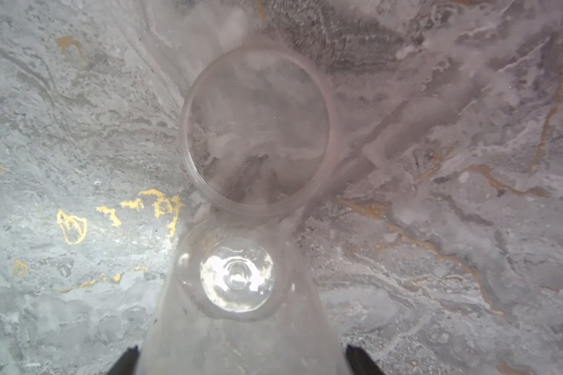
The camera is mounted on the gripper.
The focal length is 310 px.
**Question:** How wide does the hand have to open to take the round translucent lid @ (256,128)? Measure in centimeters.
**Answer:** 7.1 centimeters

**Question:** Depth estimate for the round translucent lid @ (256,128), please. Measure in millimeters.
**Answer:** 138 millimeters

